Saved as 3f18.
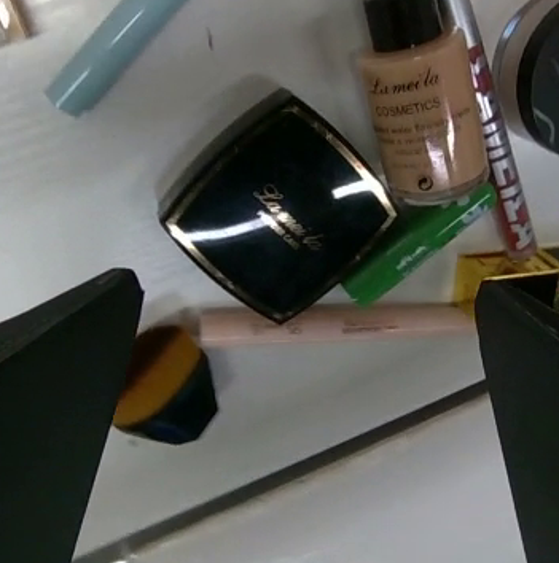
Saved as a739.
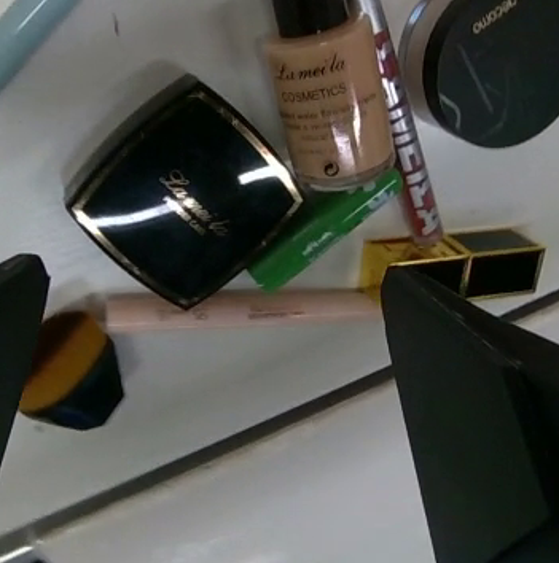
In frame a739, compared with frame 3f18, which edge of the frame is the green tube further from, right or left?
right

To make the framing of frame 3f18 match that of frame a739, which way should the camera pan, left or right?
right

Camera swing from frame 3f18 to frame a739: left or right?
right

